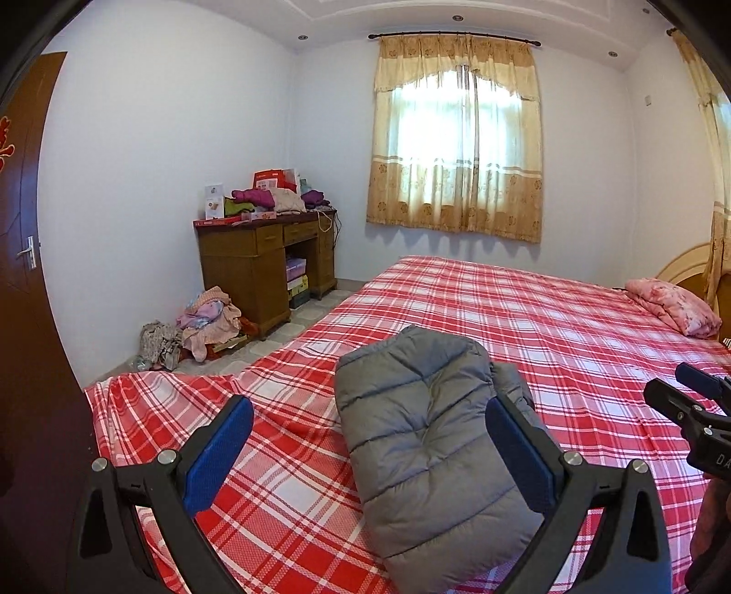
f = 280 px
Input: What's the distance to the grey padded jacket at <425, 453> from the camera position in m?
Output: 0.29 metres
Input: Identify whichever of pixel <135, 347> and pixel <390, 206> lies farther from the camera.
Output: pixel <390, 206>
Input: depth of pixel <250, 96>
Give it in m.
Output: 1.69 metres
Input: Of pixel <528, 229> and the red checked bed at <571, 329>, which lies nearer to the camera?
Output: the red checked bed at <571, 329>
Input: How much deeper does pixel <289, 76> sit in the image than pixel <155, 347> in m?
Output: 0.70 metres
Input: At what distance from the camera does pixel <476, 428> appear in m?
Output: 0.31 metres
